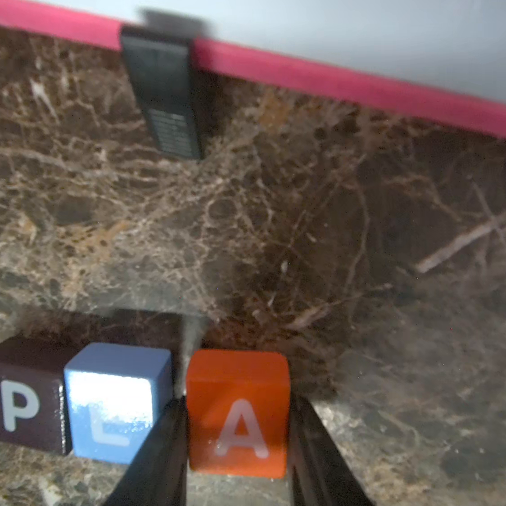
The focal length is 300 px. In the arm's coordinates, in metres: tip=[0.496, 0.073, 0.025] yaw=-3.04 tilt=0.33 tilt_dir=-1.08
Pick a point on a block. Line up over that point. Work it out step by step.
Block: pixel (237, 409)
Where the gripper would land: (235, 415)
Offset right in the image ≈ 0.002 m
Offset up in the image ≈ 0.009 m
Image right, in the arm's axes = (cos(yaw), sin(yaw)) = (cos(-3.04), sin(-3.04)) = (-0.995, -0.101)
Image up, in the arm's axes = (-sin(yaw), cos(yaw)) = (0.101, -0.995)
Move = offset right × image right + offset up × image up = 0.002 × (-0.995, -0.101) + 0.009 × (0.101, -0.995) = (-0.001, -0.009) m
Target = tip + move = (0.496, 0.073) + (-0.001, -0.009) = (0.495, 0.064) m
Length of the move = √((-0.001)² + (-0.009)²) = 0.009 m
Lined up already (within 0.02 m)? 0.009 < 0.02, so yes
